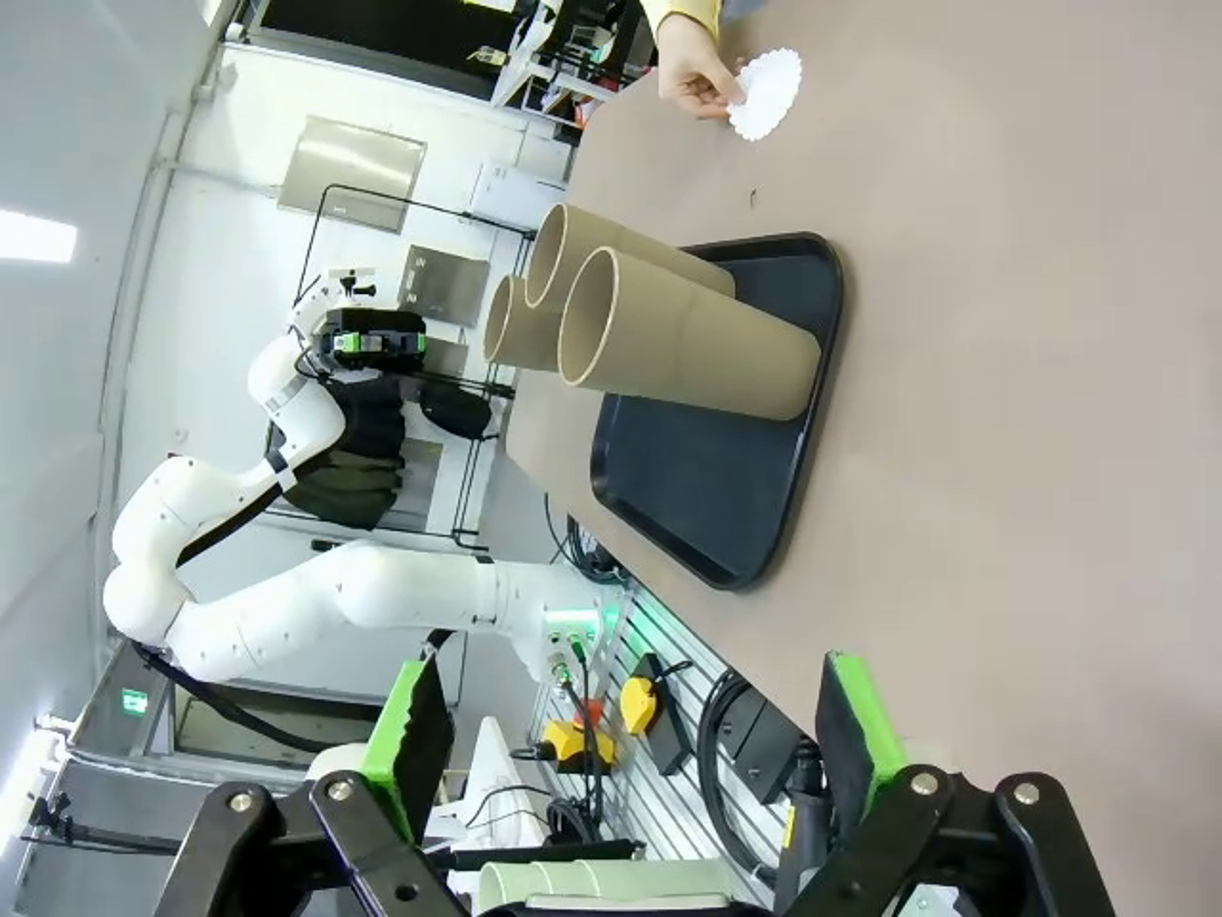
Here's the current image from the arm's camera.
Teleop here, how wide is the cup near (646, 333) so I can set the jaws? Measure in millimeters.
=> 72 mm
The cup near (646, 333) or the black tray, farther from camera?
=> the black tray
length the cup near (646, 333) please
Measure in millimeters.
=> 168 mm
